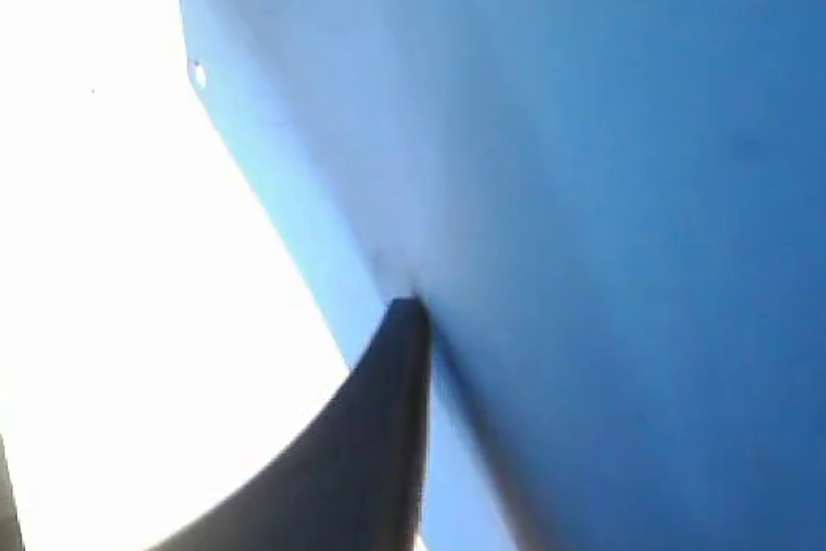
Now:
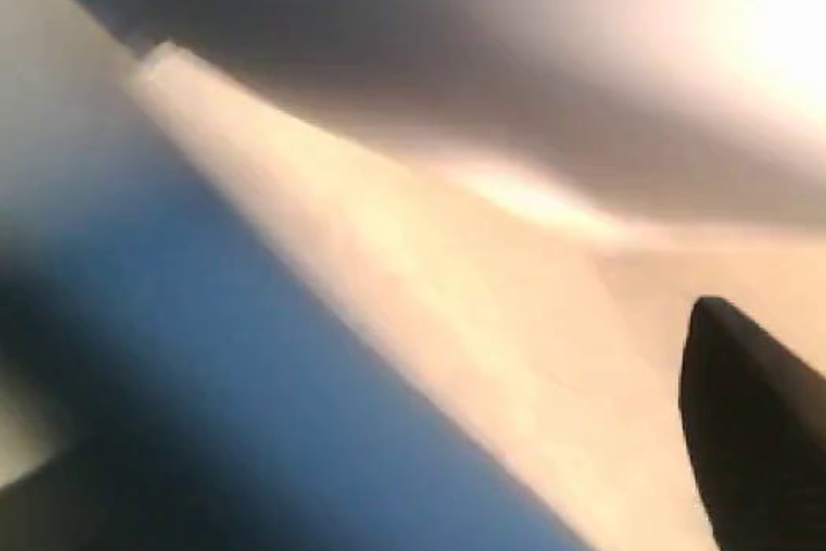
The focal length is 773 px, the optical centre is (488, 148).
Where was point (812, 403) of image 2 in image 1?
on the gripper
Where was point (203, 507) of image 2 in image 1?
on the gripper
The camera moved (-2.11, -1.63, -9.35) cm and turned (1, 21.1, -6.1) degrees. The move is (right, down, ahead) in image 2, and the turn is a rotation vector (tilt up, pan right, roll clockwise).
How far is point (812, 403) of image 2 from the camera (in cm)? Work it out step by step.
Match in image 1: it moves with the camera, so can't triangulate
Estimated depth ≈ 8.8 cm
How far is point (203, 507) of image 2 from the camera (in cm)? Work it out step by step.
Match in image 1: it moves with the camera, so can't triangulate
Estimated depth ≈ 8.6 cm
